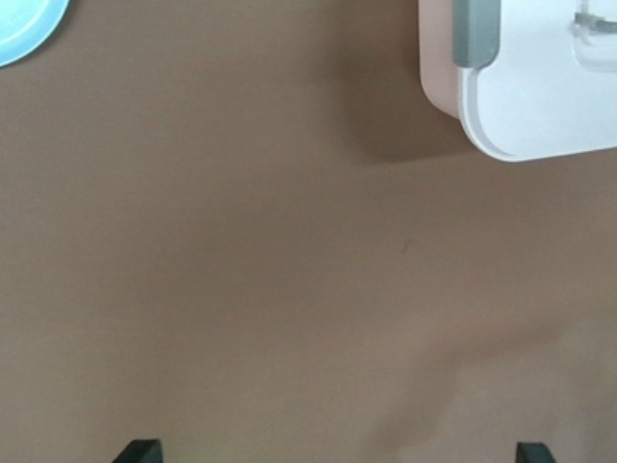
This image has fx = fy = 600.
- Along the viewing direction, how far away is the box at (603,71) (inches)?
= 20.0
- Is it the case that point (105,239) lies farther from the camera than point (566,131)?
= Yes
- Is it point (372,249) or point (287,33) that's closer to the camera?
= point (287,33)
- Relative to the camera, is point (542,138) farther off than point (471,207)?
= No
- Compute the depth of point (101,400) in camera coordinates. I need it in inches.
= 25.9
